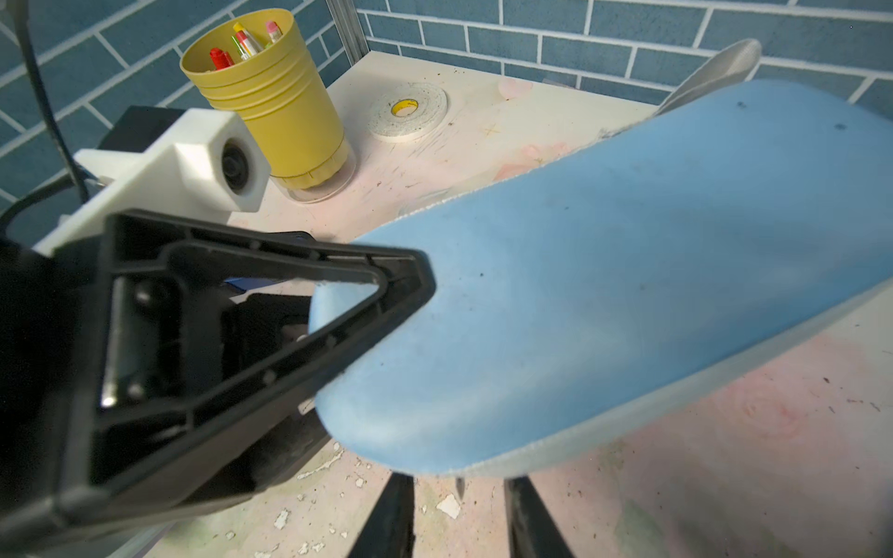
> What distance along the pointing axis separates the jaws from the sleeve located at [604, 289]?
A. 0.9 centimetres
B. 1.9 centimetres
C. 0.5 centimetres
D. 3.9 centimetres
B.
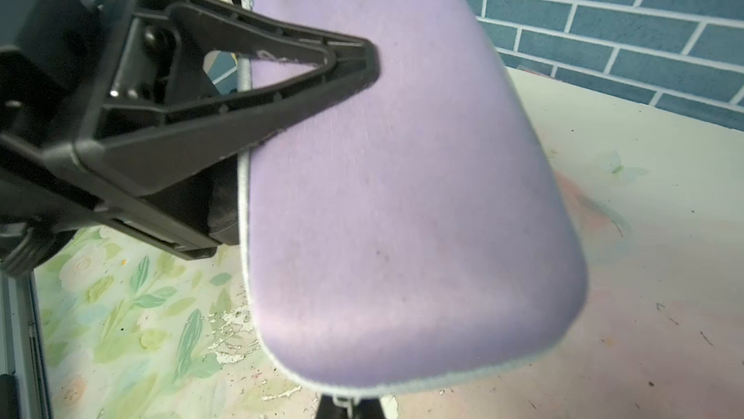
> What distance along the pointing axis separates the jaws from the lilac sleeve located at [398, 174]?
1.0 centimetres
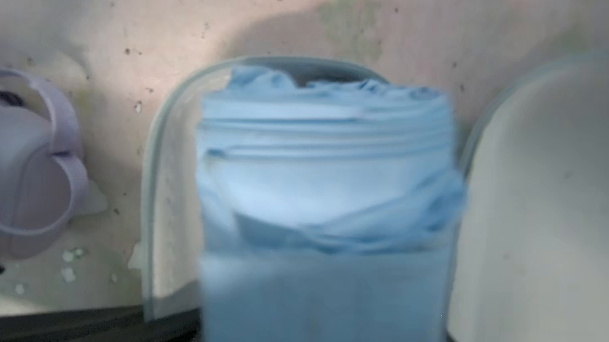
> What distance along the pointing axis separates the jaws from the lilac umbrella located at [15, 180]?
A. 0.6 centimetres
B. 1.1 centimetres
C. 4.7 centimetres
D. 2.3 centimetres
D.
